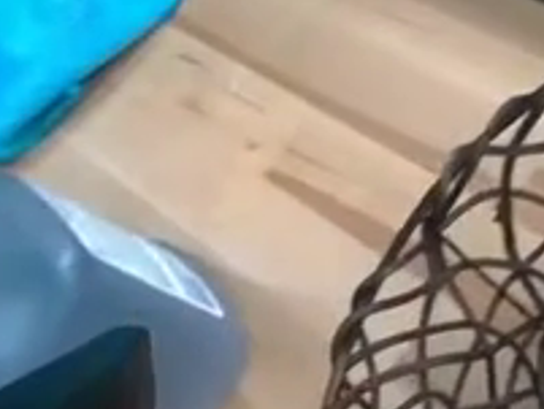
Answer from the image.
**How much distance separates the camera from the point at (161, 377)?**
36.7 cm

**At what distance from the camera does the point at (244, 88) appear?**
47.1 cm

**Which of the point at (142, 60) and the point at (109, 231) is the camera farther from?**
The point at (142, 60)

**Out of the point at (290, 142) and the point at (41, 147), which one is the farther away?**
The point at (41, 147)

**I want to know how far the point at (244, 88) is from the point at (109, 231).**
13.5 cm

**What's the distance from my viewpoint to the point at (374, 85)?**
43.3 cm

